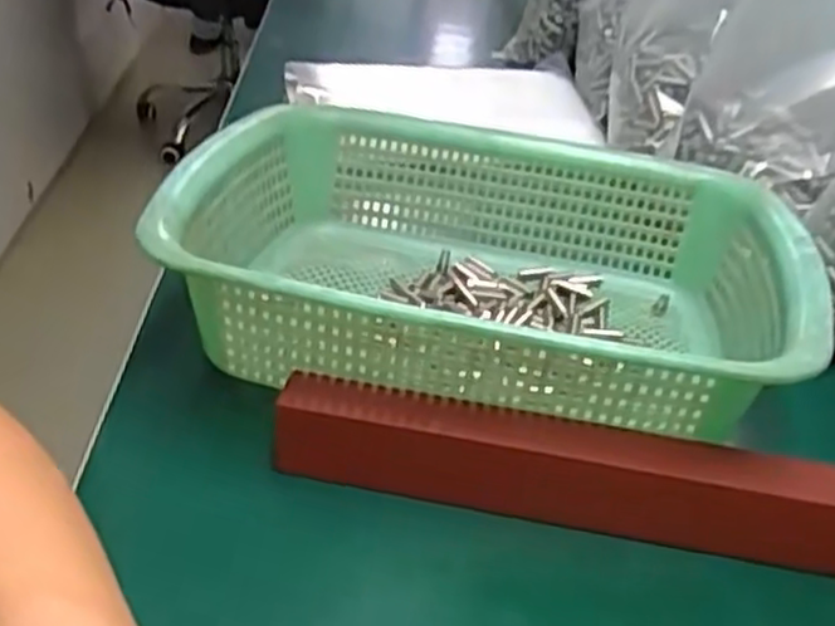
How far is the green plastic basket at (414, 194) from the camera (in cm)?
45.2
